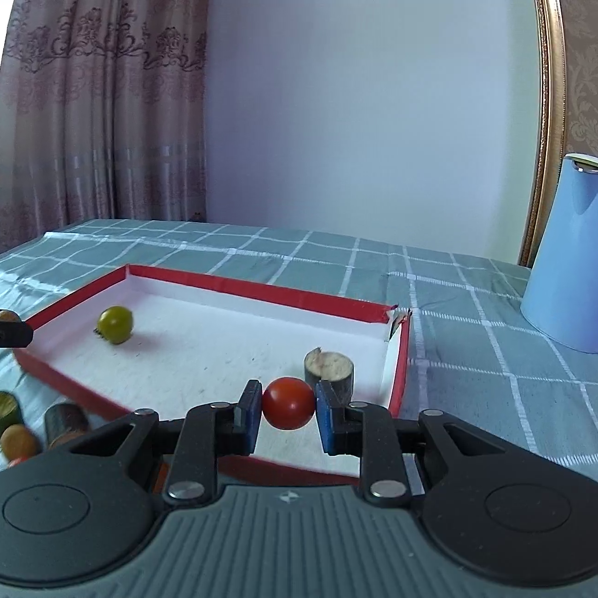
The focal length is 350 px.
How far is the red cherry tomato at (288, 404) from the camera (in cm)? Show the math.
Physical size ≈ 2.0 cm
Edges: (288, 377), (288, 429)
Size in the image = 429 - 377 = 52 px
Depth = focal length * physical size / size in the image = 350 * 2.0 / 52 = 13.5 cm
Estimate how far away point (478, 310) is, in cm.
39.5
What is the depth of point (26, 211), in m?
0.81
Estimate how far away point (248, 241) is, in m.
0.60
